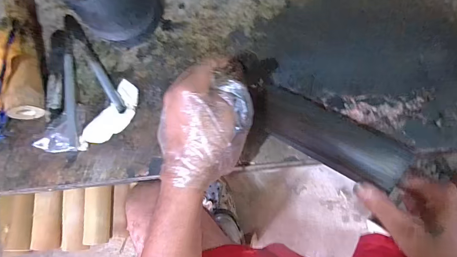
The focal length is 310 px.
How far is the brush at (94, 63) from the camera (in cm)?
44.9
